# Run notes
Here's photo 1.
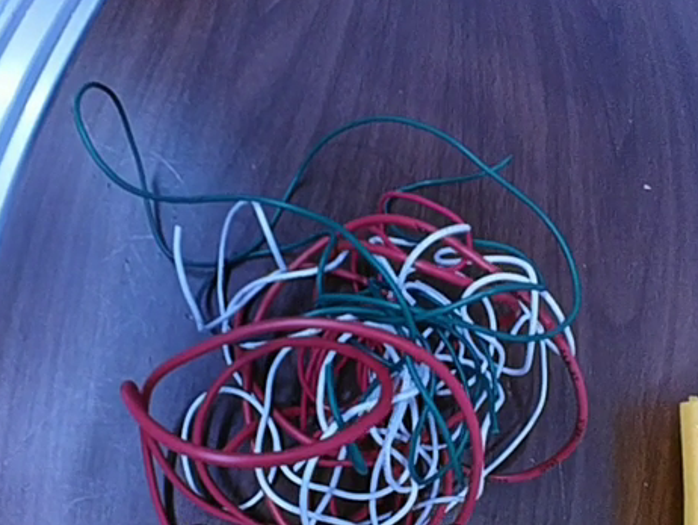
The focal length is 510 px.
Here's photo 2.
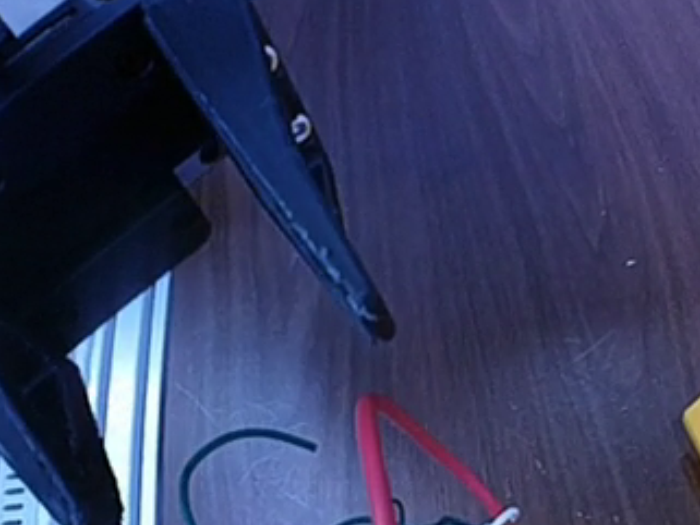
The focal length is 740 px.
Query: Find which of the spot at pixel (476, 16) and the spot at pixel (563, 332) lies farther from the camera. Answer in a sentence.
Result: When the spot at pixel (476, 16) and the spot at pixel (563, 332) are compared by camera distance, the farther is the spot at pixel (476, 16).
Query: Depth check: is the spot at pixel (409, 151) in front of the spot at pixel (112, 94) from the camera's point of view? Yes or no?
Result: no
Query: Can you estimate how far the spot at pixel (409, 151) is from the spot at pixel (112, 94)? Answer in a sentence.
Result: The spot at pixel (112, 94) and the spot at pixel (409, 151) sit about 35.7 centimeters from each other.
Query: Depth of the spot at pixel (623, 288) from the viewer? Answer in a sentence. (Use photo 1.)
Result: Looking through the camera, the spot at pixel (623, 288) is about 21.1 centimeters away.
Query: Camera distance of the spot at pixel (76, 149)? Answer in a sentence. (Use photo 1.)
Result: The spot at pixel (76, 149) has a depth from the camera of 19.3 centimeters.
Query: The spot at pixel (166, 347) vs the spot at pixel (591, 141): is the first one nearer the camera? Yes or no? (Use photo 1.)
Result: yes
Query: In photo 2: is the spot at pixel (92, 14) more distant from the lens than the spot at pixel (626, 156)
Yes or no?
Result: no
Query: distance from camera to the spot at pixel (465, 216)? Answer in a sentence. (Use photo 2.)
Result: The estimated depth of the spot at pixel (465, 216) from the camera is 45.0 centimeters.
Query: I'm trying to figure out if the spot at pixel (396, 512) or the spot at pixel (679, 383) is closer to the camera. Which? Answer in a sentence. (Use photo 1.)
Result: Depth-wise, of the spot at pixel (396, 512) and the spot at pixel (679, 383), the nearer is the spot at pixel (396, 512).
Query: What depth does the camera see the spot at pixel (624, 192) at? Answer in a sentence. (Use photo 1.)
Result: The spot at pixel (624, 192) lies at roughly 22.6 centimeters from the camera.
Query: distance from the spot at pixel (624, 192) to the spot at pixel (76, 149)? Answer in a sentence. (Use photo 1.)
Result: The direct distance between the spot at pixel (624, 192) and the spot at pixel (76, 149) works out to 25.3 centimeters.
